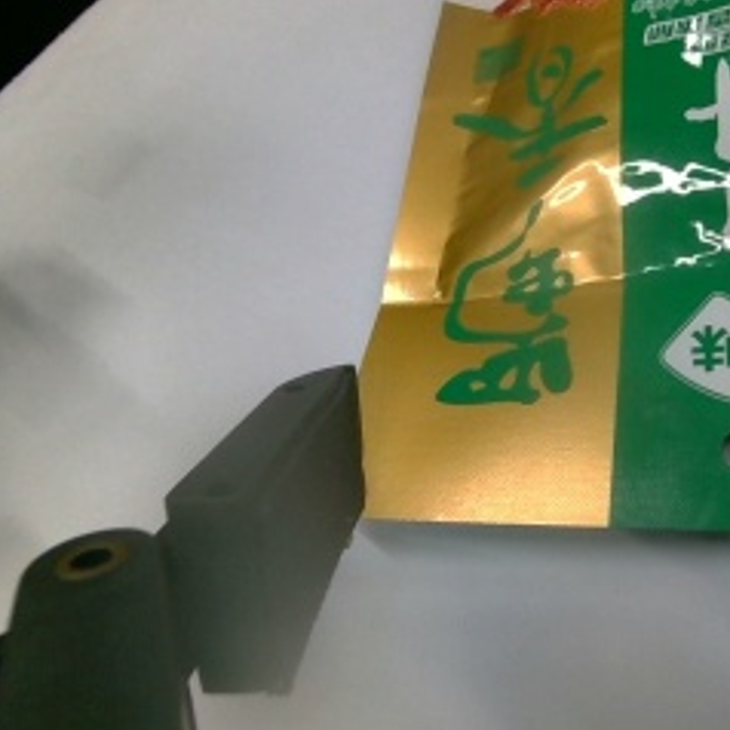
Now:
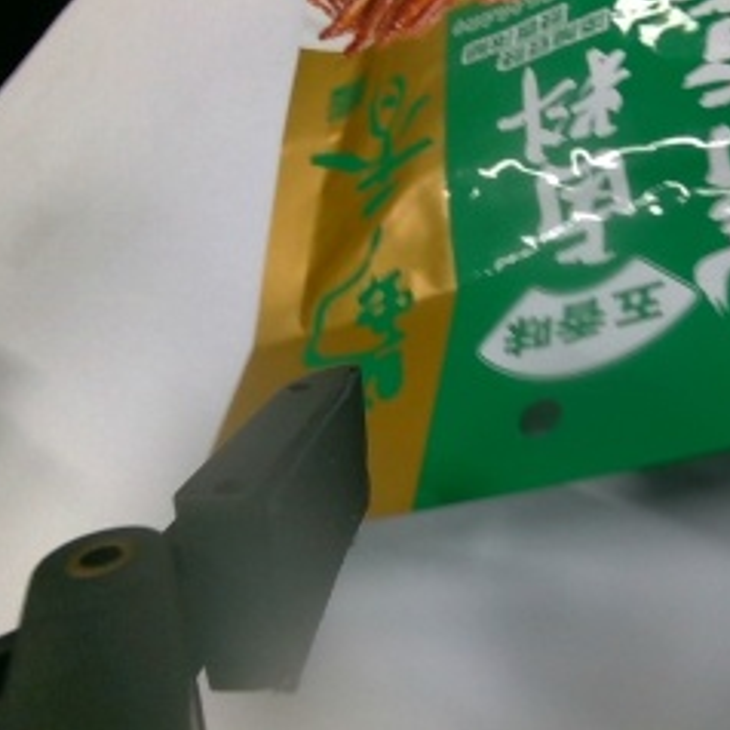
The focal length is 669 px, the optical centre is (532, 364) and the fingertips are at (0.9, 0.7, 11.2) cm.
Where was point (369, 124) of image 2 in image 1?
[526, 91]
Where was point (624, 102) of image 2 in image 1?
out of view
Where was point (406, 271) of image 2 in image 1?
[566, 252]
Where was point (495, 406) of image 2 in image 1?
[687, 424]
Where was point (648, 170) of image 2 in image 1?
out of view
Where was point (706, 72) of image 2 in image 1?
out of view
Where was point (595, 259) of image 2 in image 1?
out of view
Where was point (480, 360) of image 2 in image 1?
[662, 366]
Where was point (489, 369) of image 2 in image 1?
[675, 379]
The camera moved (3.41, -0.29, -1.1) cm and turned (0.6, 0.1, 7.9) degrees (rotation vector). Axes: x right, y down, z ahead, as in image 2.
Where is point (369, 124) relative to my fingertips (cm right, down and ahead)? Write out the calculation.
In image 1: (526, 91)
Lens distortion: small
With the camera's turn undone = (526, 91) rotated by (-0.6, -0.1, -7.9) degrees = (488, 103)
Disparity in x = 488 - 369 = 119 px
Pixels from centre = 488 - 532 = -44 px
Depth = (focal length * move right - pixels from centre * move ahead) / disparity = (669 * 3.41 - (-44) * (-1.1)) / 119 = (2281.29 - 48.4) / 119 = 2232.89 / 119 = 18.8 cm
Right of the camera = (x - centre x) * depth / focal length = (369 - 532) * 18.8 / 669 = -4.6 cm
Down from the camera = (y - centre y) * depth / focal length = (124 - 364) * 18.8 / 669 = -6.7 cm
From the fingertips = (right, down, depth) - fingertips = (-4.6, -6.7, 18.8) - (0.9, 0.7, 11.2) = (-5.5, -7.4, 7.6) cm
Is that point where the fingertips would close? no
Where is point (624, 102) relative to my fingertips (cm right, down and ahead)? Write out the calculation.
In image 1: out of view, so can't triangulate
Depth ~ 14.1 cm
Right of the camera = (x - centre x) * depth / focal length = (624 - 532) * 14.1 / 669 = 1.9 cm
Down from the camera = (y - centre y) * depth / focal length = (102 - 364) * 14.1 / 669 = -5.5 cm
From the fingertips = (right, down, depth) - fingertips = (1.9, -5.5, 14.1) - (0.9, 0.7, 11.2) = (1.0, -6.2, 2.9) cm
Is that point where the fingertips would close? no
